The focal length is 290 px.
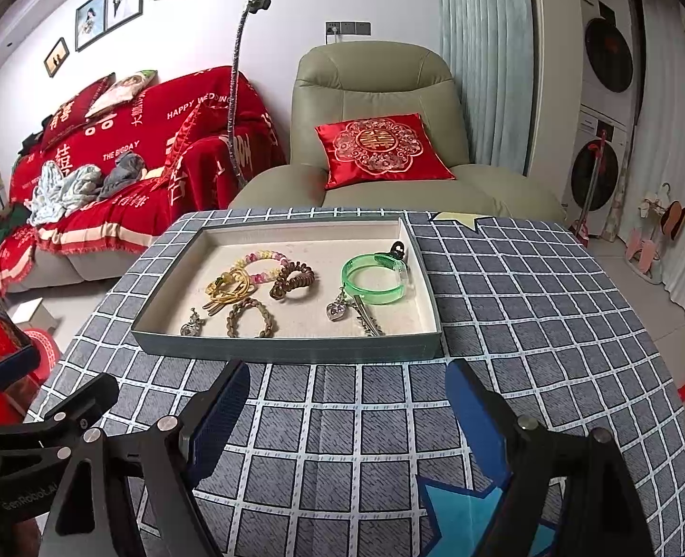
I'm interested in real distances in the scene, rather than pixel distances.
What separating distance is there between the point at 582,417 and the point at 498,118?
1.18 m

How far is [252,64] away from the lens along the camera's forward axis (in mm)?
1317

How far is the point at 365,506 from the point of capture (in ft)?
0.48

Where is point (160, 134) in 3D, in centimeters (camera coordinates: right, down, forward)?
(-99.2, -79.1, 123.3)

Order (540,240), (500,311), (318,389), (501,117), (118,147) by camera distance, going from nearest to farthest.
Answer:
(318,389), (500,311), (540,240), (501,117), (118,147)

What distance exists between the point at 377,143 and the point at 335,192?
0.26 m

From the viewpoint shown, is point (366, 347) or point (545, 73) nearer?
point (366, 347)

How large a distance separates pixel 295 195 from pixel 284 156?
98.6 centimetres

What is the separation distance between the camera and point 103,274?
105.4 centimetres

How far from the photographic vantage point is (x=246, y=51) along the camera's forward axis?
1263 mm

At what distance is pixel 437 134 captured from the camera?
1.09 m

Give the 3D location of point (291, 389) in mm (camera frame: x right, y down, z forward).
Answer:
(-42, 90, 223)

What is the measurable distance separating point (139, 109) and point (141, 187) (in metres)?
0.61

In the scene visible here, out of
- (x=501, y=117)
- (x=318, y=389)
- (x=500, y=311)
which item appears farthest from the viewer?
(x=501, y=117)

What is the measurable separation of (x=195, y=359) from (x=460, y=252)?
34.8 centimetres

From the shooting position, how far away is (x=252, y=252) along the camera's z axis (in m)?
0.39

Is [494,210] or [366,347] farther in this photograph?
[494,210]

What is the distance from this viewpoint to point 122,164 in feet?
3.73

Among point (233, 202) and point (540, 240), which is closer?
point (540, 240)

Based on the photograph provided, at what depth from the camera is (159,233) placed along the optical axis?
91.7 cm

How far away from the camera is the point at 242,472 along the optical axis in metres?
0.17

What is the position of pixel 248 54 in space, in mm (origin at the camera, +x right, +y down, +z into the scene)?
(-549, -1311, 1278)

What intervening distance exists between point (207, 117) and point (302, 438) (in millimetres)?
1120
